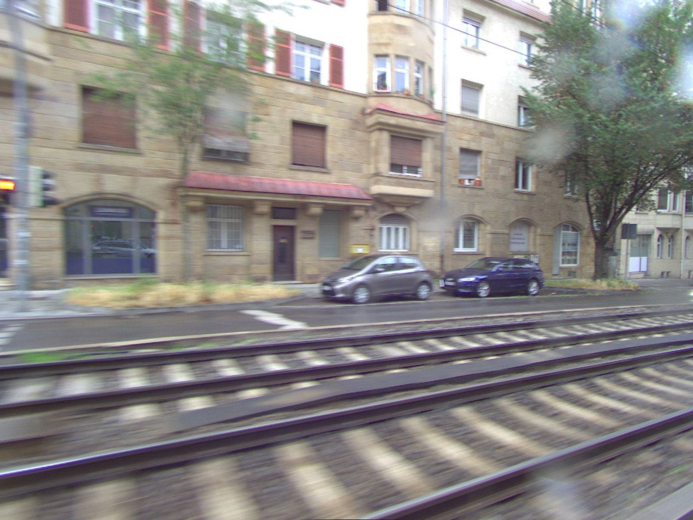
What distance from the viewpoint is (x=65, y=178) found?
43.3 ft

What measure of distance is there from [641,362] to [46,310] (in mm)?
11584

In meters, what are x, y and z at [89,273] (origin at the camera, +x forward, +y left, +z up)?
(13.93, 8.27, -0.43)

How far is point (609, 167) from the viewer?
18.2 m

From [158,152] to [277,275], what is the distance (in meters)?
5.99

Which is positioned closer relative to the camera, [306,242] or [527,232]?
[306,242]

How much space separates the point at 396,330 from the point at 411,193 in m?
12.0

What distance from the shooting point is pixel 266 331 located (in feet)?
24.4

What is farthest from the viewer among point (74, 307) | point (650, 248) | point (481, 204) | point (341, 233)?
point (650, 248)

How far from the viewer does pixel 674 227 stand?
31914 millimetres

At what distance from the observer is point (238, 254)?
52.4ft

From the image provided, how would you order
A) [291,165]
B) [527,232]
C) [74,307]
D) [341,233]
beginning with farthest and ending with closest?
[527,232]
[341,233]
[291,165]
[74,307]

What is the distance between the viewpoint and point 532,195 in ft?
77.7

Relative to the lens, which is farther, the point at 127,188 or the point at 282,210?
the point at 282,210

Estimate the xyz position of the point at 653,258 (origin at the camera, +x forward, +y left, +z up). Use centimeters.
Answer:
(3057, -2235, 8)

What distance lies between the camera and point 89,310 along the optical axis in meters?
9.93

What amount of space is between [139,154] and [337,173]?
7.38 metres

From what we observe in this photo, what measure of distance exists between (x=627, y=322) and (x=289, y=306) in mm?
8852

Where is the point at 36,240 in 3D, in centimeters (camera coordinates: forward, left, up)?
(1290, 923, 55)

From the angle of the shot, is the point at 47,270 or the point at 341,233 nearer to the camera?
the point at 47,270

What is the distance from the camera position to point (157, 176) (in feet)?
47.3

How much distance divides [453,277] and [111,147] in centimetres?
1232

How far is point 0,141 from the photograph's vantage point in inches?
489
